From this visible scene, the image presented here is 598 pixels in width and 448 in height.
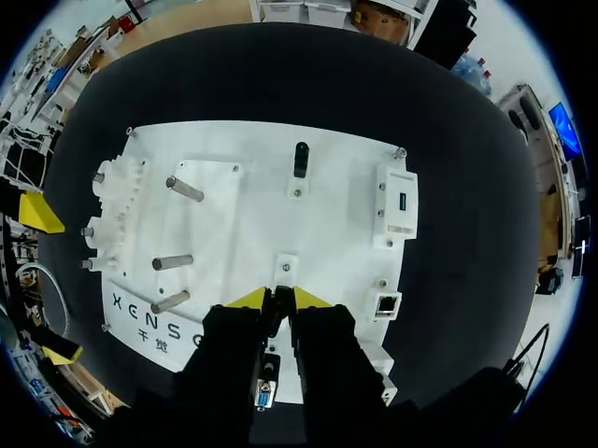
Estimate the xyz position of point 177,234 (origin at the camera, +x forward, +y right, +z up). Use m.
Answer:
(0.142, -0.089, -0.013)

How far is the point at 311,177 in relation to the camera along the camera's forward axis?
146mm

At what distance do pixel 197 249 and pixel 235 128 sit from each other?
0.10 m

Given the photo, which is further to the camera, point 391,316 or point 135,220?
point 135,220

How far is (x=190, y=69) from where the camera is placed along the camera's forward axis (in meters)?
0.17

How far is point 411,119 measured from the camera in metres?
0.15

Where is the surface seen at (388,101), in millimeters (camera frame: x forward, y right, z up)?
(158, 102, 121)

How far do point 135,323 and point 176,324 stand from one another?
2.35 inches

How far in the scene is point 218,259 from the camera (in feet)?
0.45

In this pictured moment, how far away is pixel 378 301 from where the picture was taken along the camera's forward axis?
4.78 inches

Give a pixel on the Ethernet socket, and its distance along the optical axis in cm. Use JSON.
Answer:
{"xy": [385, 301], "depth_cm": 12.1}

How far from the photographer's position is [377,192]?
5.47 inches

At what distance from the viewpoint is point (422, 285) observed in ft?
0.45

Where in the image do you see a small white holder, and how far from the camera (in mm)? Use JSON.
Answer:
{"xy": [286, 270], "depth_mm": 138}

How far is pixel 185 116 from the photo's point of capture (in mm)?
163

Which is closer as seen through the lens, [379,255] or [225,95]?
[379,255]

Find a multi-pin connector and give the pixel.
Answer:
(263, 397)

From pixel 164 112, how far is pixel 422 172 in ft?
0.90

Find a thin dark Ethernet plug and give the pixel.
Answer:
[279, 295]

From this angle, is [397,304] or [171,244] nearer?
[397,304]

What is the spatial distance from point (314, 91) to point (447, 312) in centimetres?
25.6
